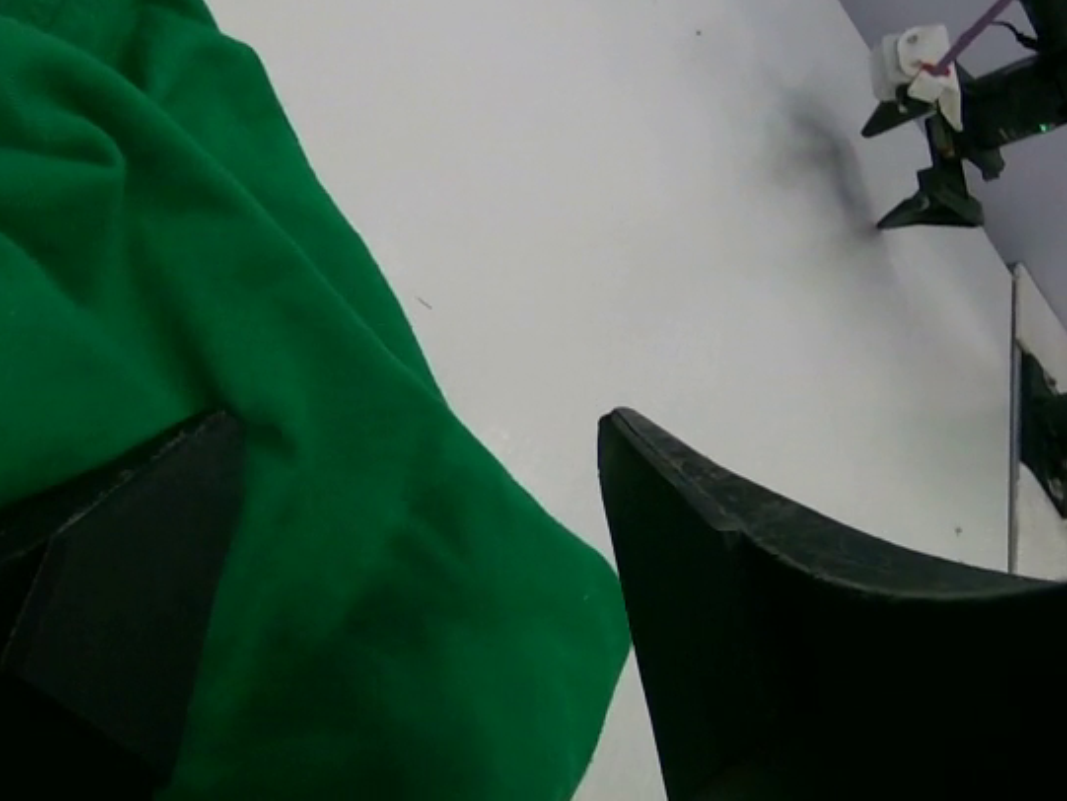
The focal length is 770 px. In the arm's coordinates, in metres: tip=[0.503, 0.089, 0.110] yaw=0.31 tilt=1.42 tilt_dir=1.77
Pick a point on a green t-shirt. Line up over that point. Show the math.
Green t-shirt: pixel (77, 239)
Spot straight below the gripper: (377, 443)
Error right in the picture ≈ -0.066 m
Error up in the picture ≈ 0.012 m
Picture right, in the arm's axes = (cos(yaw), sin(yaw)) = (cos(0.31), sin(0.31)) = (0.952, 0.305)
Picture up, in the arm's axes = (-sin(yaw), cos(yaw)) = (-0.305, 0.952)
Move = error right * picture right + error up * picture up = -0.066 * (0.952, 0.305) + 0.012 * (-0.305, 0.952) = (-0.066, -0.009) m
Target = tip + move = (0.503, 0.089) + (-0.066, -0.009) = (0.437, 0.080) m
Distance to move = sqrt((-0.066)^2 + (-0.009)^2) = 0.067 m
Lined up before the move (within 0.02 m)? 0.067 >= 0.02, so no
